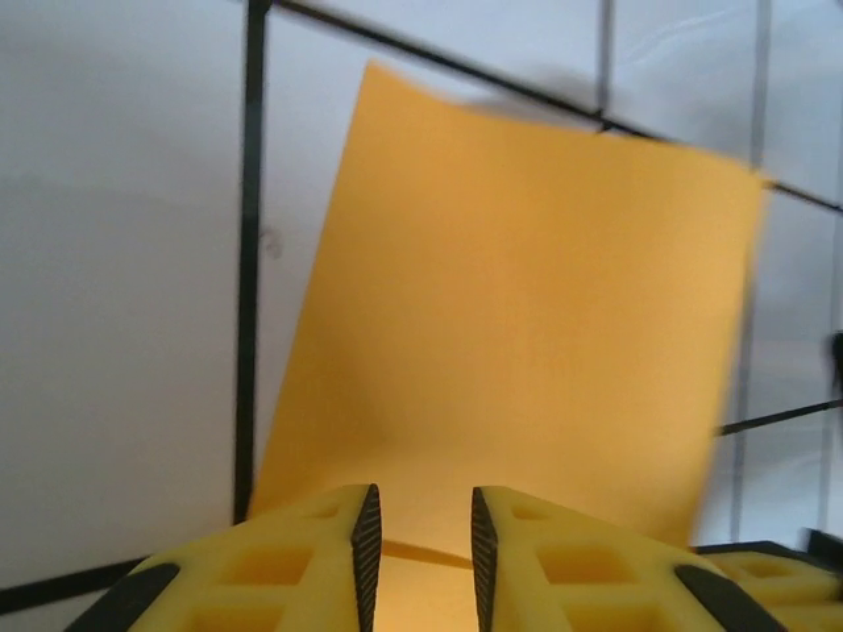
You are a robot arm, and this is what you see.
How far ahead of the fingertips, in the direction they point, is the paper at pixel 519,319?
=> 0.050 meters
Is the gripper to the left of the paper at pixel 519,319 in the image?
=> Yes
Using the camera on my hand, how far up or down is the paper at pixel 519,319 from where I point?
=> Up: 0.013 meters
